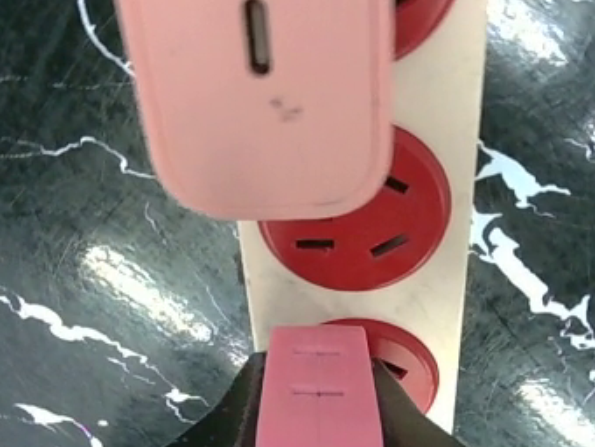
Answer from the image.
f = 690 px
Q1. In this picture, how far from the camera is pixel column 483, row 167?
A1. 0.156 m

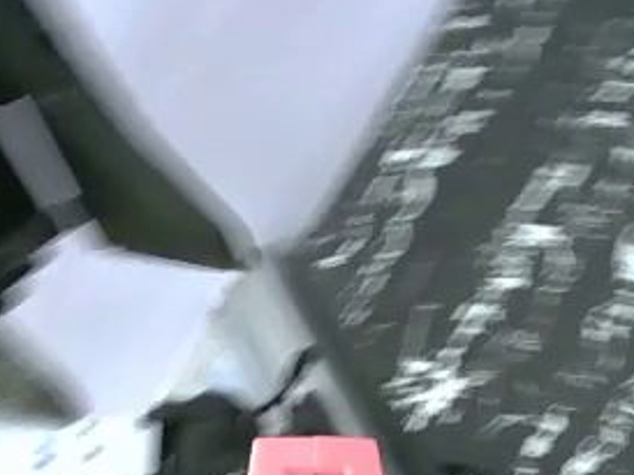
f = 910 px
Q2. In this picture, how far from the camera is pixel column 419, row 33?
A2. 0.783 m

